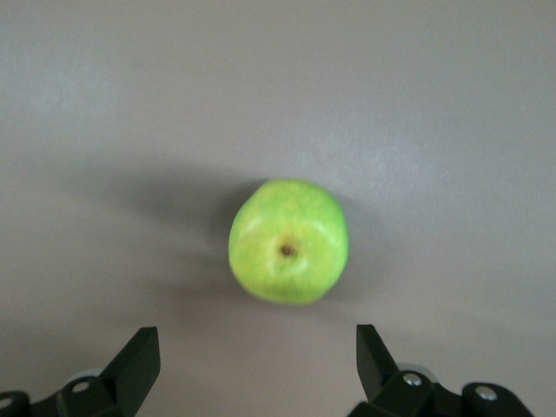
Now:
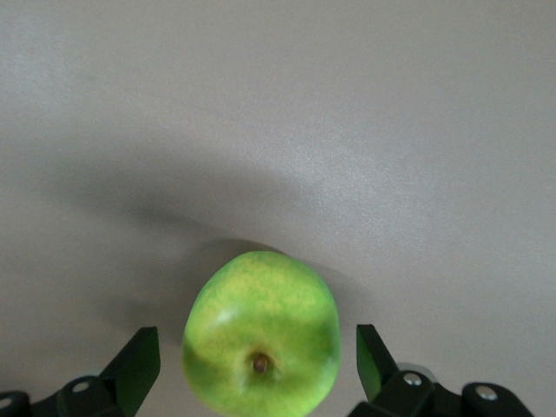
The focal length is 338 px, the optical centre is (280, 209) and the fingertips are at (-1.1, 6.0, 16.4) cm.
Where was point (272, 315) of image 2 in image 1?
[292, 211]
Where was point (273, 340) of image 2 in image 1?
[294, 228]
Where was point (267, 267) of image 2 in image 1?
[285, 182]
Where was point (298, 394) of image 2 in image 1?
[317, 270]
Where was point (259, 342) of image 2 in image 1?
[284, 231]
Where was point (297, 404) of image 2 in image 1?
[317, 278]
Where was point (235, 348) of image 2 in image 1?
[268, 238]
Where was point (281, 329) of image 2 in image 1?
[300, 220]
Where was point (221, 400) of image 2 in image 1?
[261, 280]
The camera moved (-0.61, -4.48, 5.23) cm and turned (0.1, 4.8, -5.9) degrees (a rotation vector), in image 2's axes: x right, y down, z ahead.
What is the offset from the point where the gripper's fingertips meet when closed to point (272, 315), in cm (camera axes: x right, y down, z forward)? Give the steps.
Match in image 1: (292, 211)
Lens distortion: small
With the camera's turn undone = (292, 211) rotated by (-0.1, -4.8, 5.9) degrees = (263, 211)
Disparity in y = 211 − 315 = -104 px
Pixels from centre = 211 − 209 = 2 px
Depth = (focal length × move down − pixels from centre × move ahead) / disparity = (338 × (-4.48) − 2 × 5.23) / (-104) = (-1514.24 − 10.46) / (-104) = -1524.7 / (-104) = 14.7 cm
Right of the camera = (x − centre x) × depth / focal length = (272 − 280) × 14.7 / 338 = -0.3 cm
Down from the camera = (y − centre y) × depth / focal length = (315 − 209) × 14.7 / 338 = 4.6 cm
Offset = (right, down, depth) − fingertips = (-0.3, 4.6, 14.7) − (-1.1, 6.0, 16.4) = (0.8, -1.4, -1.7) cm
Between the fingers? maybe
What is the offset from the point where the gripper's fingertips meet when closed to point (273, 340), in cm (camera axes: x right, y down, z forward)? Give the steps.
Match in image 1: (294, 228)
Lens distortion: small
With the camera's turn undone = (294, 228) rotated by (-0.1, -4.8, 5.9) degrees = (264, 228)
Disparity in y = 228 − 340 = -112 px
Pixels from centre = 228 − 209 = 19 px
Depth = (focal length × move down − pixels from centre × move ahead) / disparity = (338 × (-4.48) − 19 × 5.23) / (-112) = (-1514.24 − 99.37) / (-112) = -1613.61 / (-112) = 14.4 cm
Right of the camera = (x − centre x) × depth / focal length = (273 − 280) × 14.4 / 338 = -0.3 cm
Down from the camera = (y − centre y) × depth / focal length = (340 − 209) × 14.4 / 338 = 5.6 cm
Offset = (right, down, depth) − fingertips = (-0.3, 5.6, 14.4) − (-1.1, 6.0, 16.4) = (0.8, -0.4, -2.0) cm
Between the fingers? yes
